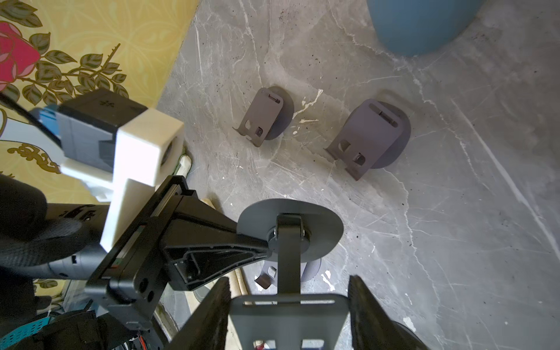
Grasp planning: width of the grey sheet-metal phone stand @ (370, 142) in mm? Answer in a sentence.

That'd be about 95 millimeters.

